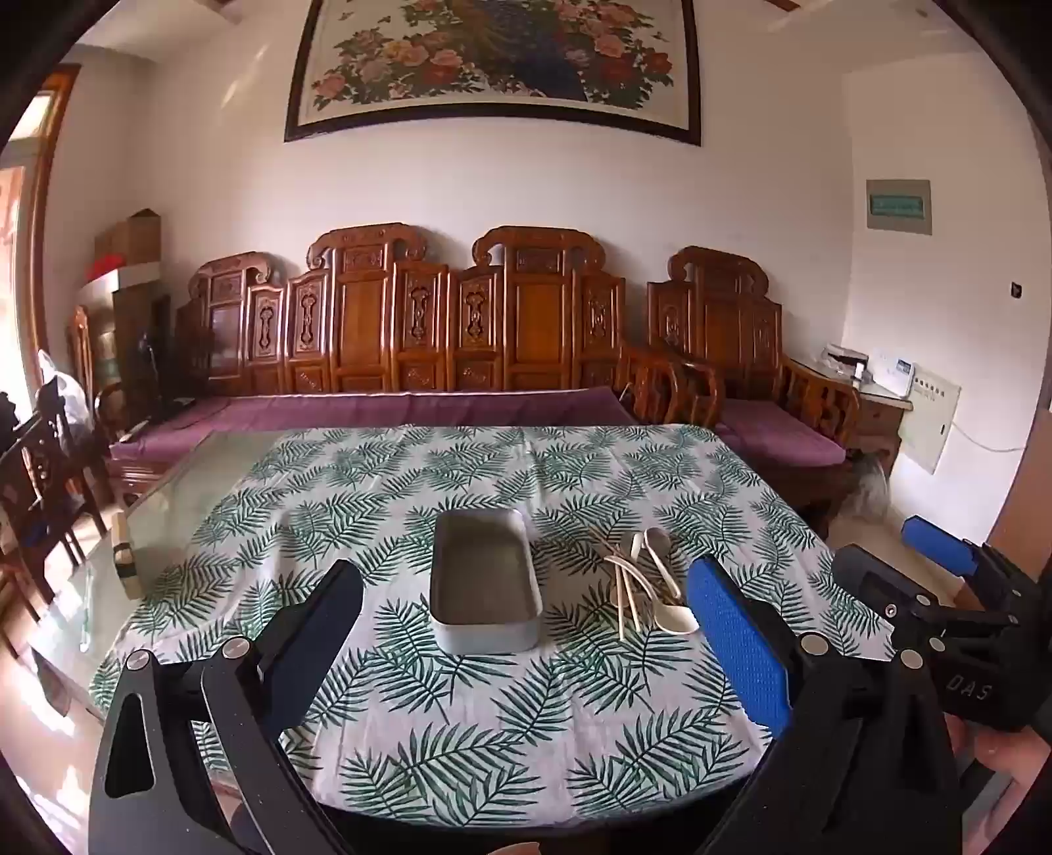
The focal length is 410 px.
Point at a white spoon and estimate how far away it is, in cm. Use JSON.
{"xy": [674, 619], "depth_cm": 44.9}
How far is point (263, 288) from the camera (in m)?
1.392
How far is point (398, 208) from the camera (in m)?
1.373
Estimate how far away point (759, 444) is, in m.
1.138
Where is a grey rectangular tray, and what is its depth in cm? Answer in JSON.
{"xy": [487, 607], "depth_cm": 46.9}
